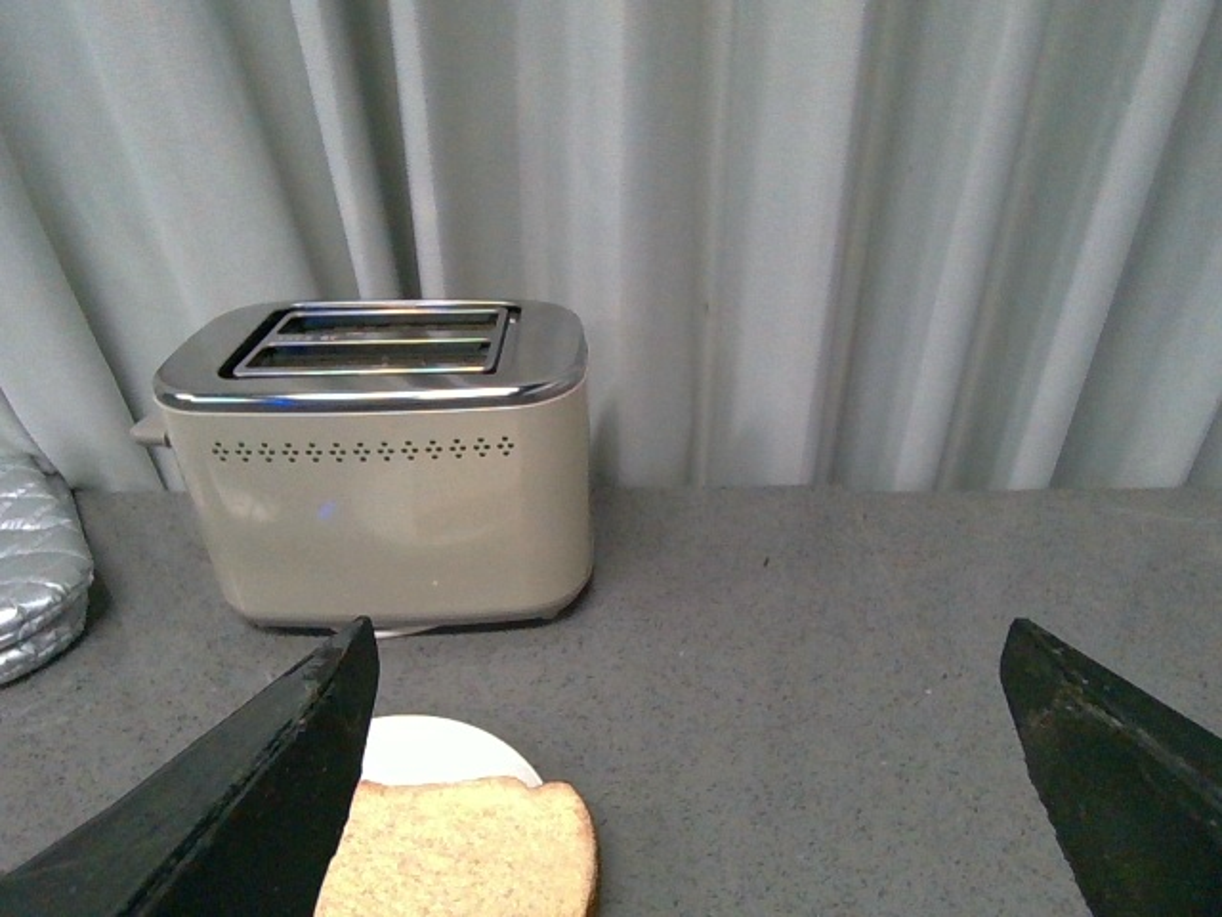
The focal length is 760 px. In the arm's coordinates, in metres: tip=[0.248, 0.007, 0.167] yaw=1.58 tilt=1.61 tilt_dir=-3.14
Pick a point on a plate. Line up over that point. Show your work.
Plate: at (413, 749)
Going straight down, the gripper lands: below the image
Offset right in the image ≈ -0.126 m
Offset up in the image ≈ 0.220 m
Image right, in the arm's axes = (cos(yaw), sin(yaw)) = (cos(1.58), sin(1.58)) = (-0.009, 1.000)
Image up, in the arm's axes = (-sin(yaw), cos(yaw)) = (-1.000, -0.009)
Move = offset right · image right + offset up · image up = -0.126 · (-0.009, 1.000) + 0.220 · (-1.000, -0.009) = (-0.219, -0.128) m
Goal = tip + move = (0.248, 0.007) + (-0.219, -0.128) = (0.029, -0.121) m
Distance to move = √((-0.219)² + (-0.128)²) = 0.254 m
Lined up before moving (within 0.02 m)? 0.254 ≥ 0.02, so no
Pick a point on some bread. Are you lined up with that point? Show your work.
Bread: at (489, 849)
Going straight down, the gripper lands: below the image
Offset right in the image ≈ -0.073 m
Offset up in the image ≈ 0.151 m
Image right, in the arm's axes = (cos(yaw), sin(yaw)) = (cos(1.58), sin(1.58)) = (-0.009, 1.000)
Image up, in the arm's axes = (-sin(yaw), cos(yaw)) = (-1.000, -0.009)
Move = offset right · image right + offset up · image up = -0.073 · (-0.009, 1.000) + 0.151 · (-1.000, -0.009) = (-0.150, -0.074) m
Goal = tip + move = (0.248, 0.007) + (-0.150, -0.074) = (0.098, -0.067) m
Distance to move = √((-0.150)² + (-0.074)²) = 0.167 m
Lined up (within 0.02 m)? 0.167 ≥ 0.02, so no
